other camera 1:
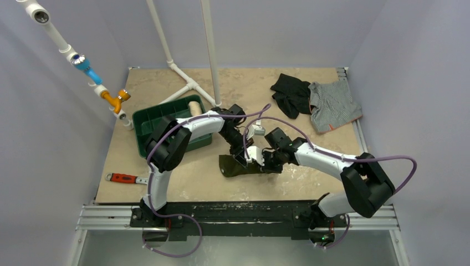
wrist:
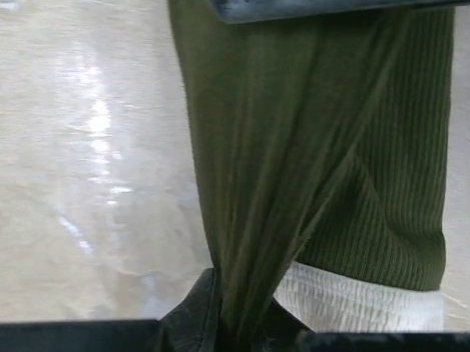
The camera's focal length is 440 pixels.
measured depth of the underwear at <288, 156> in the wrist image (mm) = 97
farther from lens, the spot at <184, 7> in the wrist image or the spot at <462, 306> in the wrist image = spot at <462, 306> in the wrist image
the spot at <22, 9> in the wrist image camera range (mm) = 136
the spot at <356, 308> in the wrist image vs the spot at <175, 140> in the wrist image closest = spot at <356, 308> in the wrist image
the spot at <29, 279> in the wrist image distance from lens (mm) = 160
